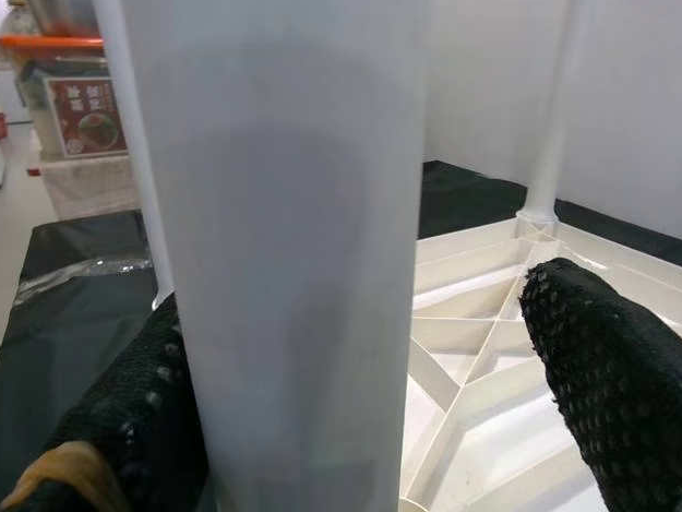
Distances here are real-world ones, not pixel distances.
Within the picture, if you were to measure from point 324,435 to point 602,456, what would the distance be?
4.6cm

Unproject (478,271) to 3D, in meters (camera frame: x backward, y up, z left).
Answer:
(-0.523, -0.018, -0.163)

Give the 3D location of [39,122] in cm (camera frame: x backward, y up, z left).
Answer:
(-114.1, 33.6, 75.9)

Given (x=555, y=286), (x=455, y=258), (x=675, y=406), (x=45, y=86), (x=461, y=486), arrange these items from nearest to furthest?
1. (x=675, y=406)
2. (x=555, y=286)
3. (x=461, y=486)
4. (x=455, y=258)
5. (x=45, y=86)

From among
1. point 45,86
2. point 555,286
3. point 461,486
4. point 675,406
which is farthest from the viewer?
point 45,86

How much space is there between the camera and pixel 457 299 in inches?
18.13

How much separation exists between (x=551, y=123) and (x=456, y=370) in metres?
0.38

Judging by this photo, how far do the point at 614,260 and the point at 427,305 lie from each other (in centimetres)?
26.5

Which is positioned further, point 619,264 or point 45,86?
point 45,86

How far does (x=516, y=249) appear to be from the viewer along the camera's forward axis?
563 millimetres

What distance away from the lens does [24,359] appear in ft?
1.36

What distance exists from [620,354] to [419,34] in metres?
0.06

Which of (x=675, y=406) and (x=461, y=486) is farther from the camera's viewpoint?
(x=461, y=486)

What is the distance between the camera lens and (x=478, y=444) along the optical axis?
296mm

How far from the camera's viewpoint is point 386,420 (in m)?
0.07

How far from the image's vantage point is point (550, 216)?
1.991 ft

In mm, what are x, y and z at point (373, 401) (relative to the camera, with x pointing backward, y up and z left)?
(-65, -21, -5)

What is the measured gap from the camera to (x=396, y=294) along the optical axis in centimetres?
6.3

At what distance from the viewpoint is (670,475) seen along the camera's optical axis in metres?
0.06

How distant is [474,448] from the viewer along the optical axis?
0.964 ft

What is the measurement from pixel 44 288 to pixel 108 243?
0.418ft

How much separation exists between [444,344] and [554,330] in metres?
0.32

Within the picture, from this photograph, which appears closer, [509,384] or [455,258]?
[509,384]
